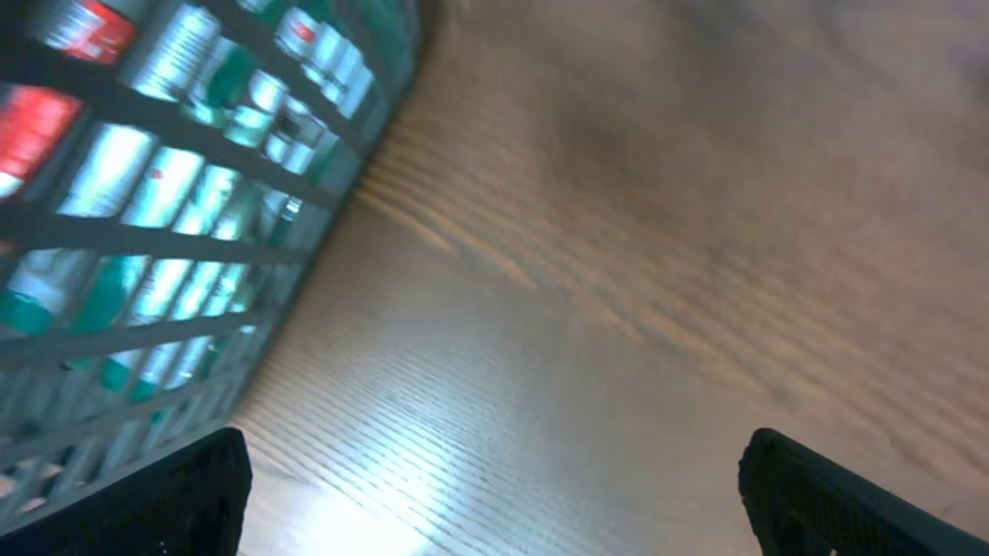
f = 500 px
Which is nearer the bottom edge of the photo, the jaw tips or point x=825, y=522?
point x=825, y=522
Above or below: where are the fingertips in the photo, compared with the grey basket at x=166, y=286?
below
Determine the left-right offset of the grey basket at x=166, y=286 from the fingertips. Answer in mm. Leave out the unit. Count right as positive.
-122
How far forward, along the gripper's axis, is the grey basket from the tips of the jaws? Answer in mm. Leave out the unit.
93
